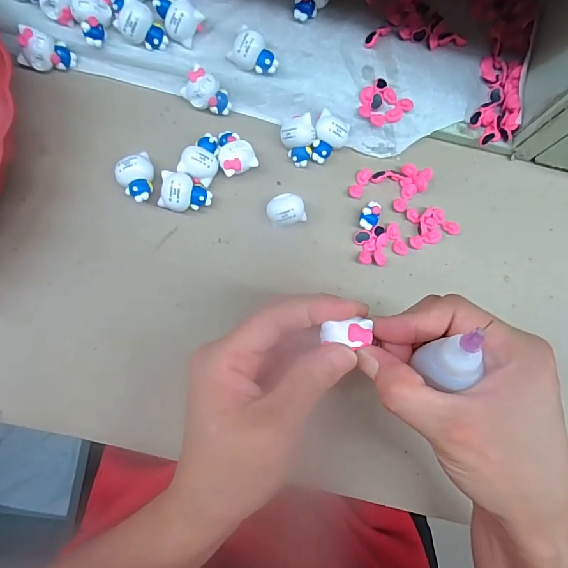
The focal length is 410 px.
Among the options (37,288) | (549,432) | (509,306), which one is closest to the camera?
(549,432)

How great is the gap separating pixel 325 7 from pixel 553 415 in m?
0.302

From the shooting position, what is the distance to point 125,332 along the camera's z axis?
0.918 feet

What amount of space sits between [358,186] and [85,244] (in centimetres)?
20.2

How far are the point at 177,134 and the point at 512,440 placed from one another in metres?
0.283

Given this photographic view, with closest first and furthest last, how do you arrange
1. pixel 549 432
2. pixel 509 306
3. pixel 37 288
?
1. pixel 549 432
2. pixel 37 288
3. pixel 509 306

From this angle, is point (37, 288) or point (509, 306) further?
point (509, 306)

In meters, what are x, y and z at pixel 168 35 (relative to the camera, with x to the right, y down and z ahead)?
(-0.082, -0.177, 0.290)

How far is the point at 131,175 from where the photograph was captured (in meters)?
0.278

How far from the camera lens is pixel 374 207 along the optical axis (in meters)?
0.293

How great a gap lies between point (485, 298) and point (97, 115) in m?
0.319

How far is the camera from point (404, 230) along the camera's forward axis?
0.990ft

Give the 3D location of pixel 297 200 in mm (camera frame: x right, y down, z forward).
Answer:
(9, -59, 284)

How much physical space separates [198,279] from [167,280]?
2.2cm

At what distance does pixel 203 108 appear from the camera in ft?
0.972

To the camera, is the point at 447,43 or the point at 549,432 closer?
the point at 549,432

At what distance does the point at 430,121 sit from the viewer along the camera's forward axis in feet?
1.000

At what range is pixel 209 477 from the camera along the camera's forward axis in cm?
18.1

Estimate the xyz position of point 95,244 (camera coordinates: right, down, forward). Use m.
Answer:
(-0.133, -0.028, 0.287)

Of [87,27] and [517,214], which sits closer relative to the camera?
[87,27]

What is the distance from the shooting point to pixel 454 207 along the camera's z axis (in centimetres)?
31.0

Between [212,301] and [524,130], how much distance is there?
0.259 metres

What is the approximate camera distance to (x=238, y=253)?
0.293 metres
